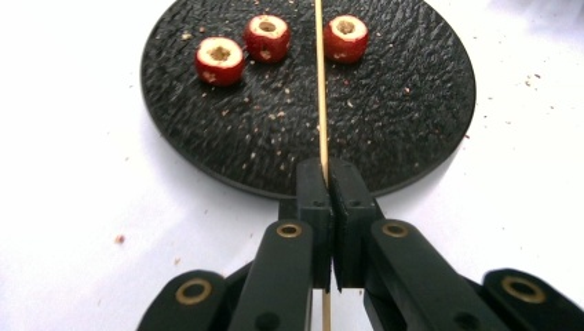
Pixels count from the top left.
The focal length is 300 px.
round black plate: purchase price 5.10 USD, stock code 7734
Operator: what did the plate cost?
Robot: 5.10 USD
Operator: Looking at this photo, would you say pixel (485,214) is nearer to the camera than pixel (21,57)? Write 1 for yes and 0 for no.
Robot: 1
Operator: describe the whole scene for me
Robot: A black gripper is over a white surface with a round, textured black plate on it. Three small red pieces with pale, hollowed tops sit on the plate, and a thin wooden stick runs between the gripper fingers. There are crumbs scattered on the plate and the surface.
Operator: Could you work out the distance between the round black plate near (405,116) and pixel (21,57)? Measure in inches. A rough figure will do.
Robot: 10
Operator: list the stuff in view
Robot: gripper, thin wooden stick, black plate, red hollowed pieces, crumbs, white surface
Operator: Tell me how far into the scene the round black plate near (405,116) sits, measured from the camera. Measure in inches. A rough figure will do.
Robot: 7
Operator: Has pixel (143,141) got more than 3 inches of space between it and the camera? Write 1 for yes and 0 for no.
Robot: 1
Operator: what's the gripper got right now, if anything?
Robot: It's holding a thin, light wooden stick between its fingers.
